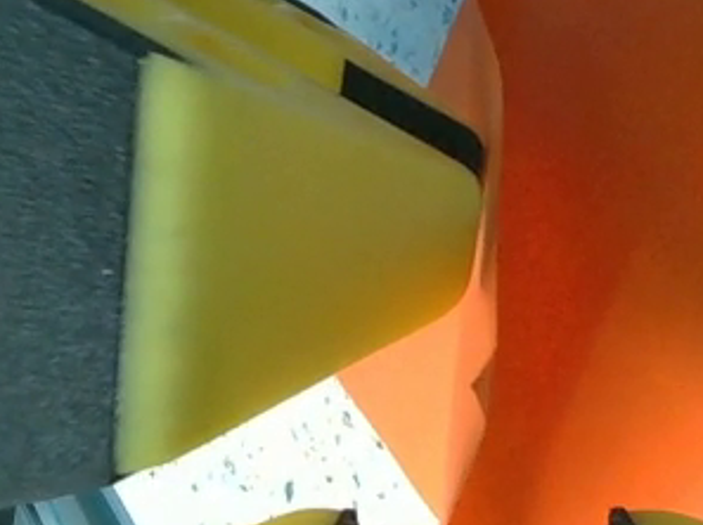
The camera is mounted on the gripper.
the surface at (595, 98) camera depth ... 141 mm
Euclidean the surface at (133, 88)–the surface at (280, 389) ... 30 mm
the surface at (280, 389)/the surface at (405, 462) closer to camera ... the surface at (280, 389)
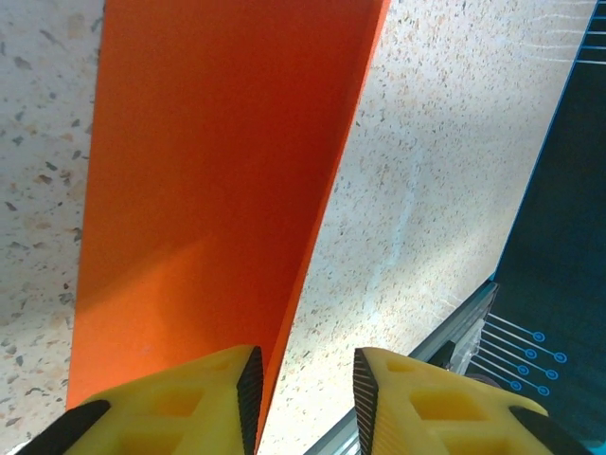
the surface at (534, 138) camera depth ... 462 mm
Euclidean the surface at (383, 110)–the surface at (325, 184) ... 49 mm
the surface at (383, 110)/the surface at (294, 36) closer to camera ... the surface at (294, 36)
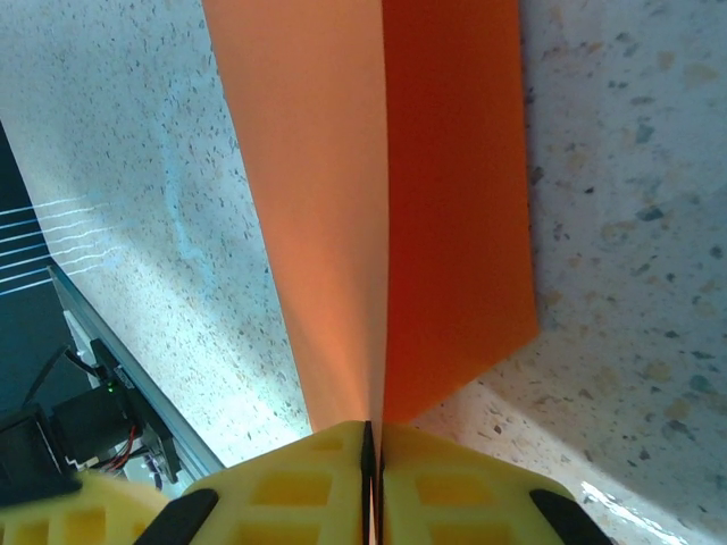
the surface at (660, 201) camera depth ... 64 mm
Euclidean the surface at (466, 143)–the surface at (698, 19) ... 32 mm
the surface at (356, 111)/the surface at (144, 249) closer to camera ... the surface at (356, 111)
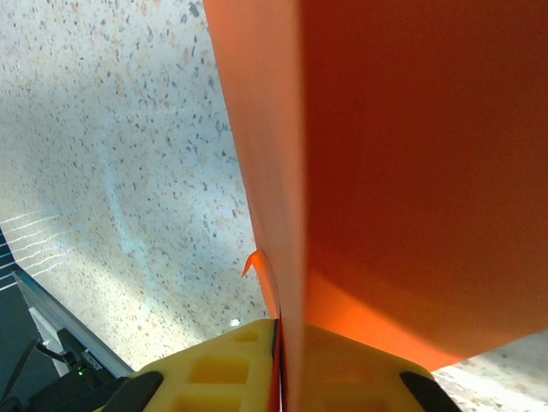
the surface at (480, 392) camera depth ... 89 mm
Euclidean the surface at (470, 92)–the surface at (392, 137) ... 17 mm
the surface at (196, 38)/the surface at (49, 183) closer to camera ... the surface at (196, 38)
